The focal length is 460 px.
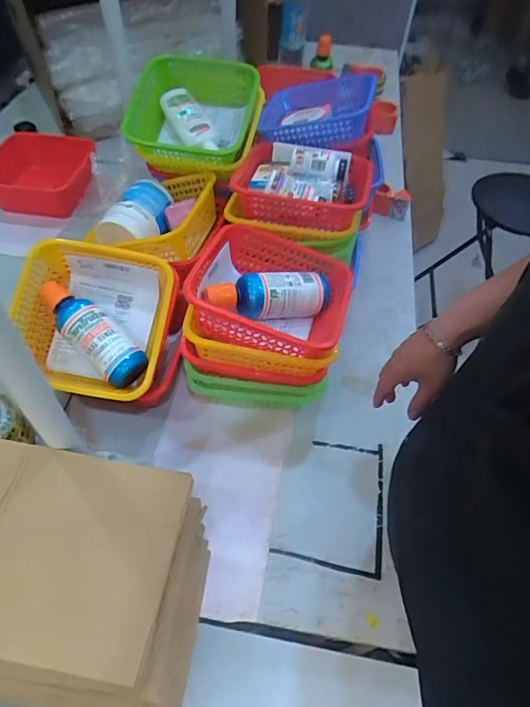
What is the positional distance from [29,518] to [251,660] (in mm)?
330

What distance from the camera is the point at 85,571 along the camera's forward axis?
1.554 ft

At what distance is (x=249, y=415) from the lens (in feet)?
2.611

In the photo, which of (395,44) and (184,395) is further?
(395,44)

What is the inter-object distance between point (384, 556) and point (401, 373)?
0.273 m

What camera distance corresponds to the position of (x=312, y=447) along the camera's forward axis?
0.759 meters

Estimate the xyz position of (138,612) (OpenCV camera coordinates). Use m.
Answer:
(-0.126, 0.257, 0.462)

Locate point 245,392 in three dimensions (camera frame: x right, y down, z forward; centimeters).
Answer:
(-3.0, 6.0, 72.1)

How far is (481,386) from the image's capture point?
32.8 centimetres

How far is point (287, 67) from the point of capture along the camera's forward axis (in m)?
1.654

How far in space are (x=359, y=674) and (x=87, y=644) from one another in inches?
13.41

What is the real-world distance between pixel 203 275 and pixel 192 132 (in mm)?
374

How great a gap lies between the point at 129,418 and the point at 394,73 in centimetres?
187.1

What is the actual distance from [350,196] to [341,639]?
2.208 ft

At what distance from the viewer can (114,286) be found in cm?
75.9

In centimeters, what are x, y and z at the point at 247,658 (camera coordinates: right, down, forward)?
(-2.2, 38.4, 58.6)

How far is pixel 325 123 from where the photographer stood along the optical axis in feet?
2.898

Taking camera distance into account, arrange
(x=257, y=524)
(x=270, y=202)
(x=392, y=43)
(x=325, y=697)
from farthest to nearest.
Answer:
(x=392, y=43) > (x=270, y=202) > (x=257, y=524) > (x=325, y=697)

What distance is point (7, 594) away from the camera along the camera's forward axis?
17.73 inches

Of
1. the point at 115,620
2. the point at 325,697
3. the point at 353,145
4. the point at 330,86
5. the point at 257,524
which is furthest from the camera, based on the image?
the point at 330,86

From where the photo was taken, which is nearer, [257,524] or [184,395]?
[257,524]

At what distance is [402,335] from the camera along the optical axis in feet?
3.002

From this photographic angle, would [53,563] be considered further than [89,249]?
No
